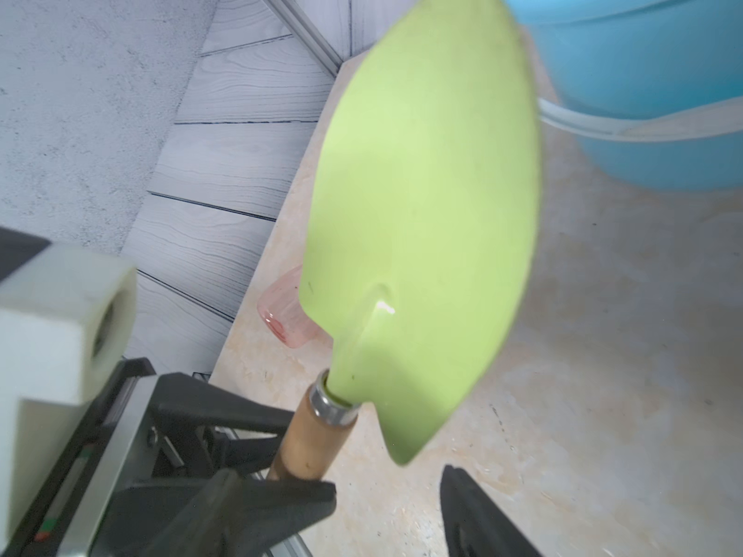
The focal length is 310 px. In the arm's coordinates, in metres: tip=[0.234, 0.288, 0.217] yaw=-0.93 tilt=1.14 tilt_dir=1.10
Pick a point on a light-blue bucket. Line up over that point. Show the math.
Light-blue bucket: pixel (670, 76)
Spot straight below the gripper: (537, 476)
Error right in the image ≈ 0.121 m
Error up in the image ≈ 0.138 m
Image right, in the arm's axes = (cos(yaw), sin(yaw)) = (cos(-0.93), sin(-0.93)) = (0.598, -0.802)
Image up, in the arm's axes = (-sin(yaw), cos(yaw)) = (0.802, 0.598)
Move = error right * image right + error up * image up = 0.121 * (0.598, -0.802) + 0.138 * (0.802, 0.598) = (0.183, -0.015) m
Goal = tip + move = (0.234, 0.288) + (0.183, -0.015) = (0.417, 0.273) m
Distance to move = sqrt(0.183^2 + (-0.015)^2) = 0.184 m
Already lined up (within 0.02 m)? 0.184 >= 0.02, so no
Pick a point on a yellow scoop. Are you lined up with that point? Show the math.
Yellow scoop: pixel (426, 205)
Spot straight below the gripper: (537, 476)
Error right in the image ≈ 0.054 m (measured parallel to the ground, though from here the point appears left of the landing spot)
Error up in the image ≈ 0.043 m
Image right, in the arm's axes = (cos(yaw), sin(yaw)) = (cos(-0.93), sin(-0.93)) = (0.598, -0.802)
Image up, in the arm's axes = (-sin(yaw), cos(yaw)) = (0.802, 0.598)
Move = error right * image right + error up * image up = 0.054 * (0.598, -0.802) + 0.043 * (0.802, 0.598) = (0.067, -0.018) m
Goal = tip + move = (0.234, 0.288) + (0.067, -0.018) = (0.301, 0.270) m
Distance to move = sqrt(0.067^2 + (-0.018)^2) = 0.069 m
Lined up (within 0.02 m)? 0.069 >= 0.02, so no
